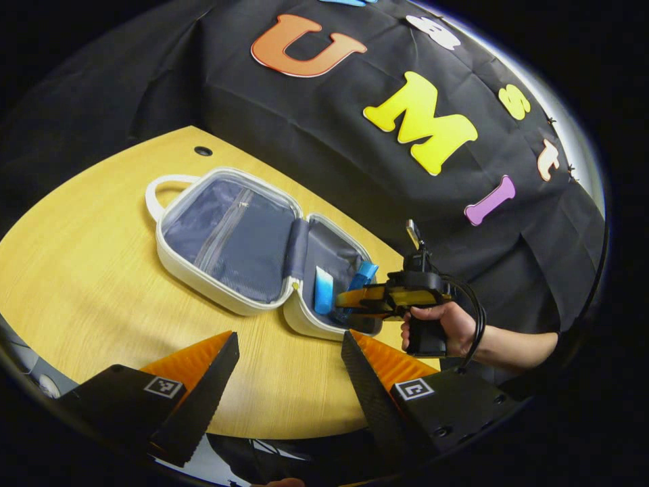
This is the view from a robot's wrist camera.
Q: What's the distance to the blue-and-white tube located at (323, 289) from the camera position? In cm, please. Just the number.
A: 39.8
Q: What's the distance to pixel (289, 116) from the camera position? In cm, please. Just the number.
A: 54.0
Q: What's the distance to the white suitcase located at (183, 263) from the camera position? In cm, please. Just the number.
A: 20.1
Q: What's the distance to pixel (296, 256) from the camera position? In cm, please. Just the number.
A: 33.9
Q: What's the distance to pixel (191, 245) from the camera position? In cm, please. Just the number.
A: 23.5
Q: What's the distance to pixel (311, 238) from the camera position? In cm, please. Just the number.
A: 50.6
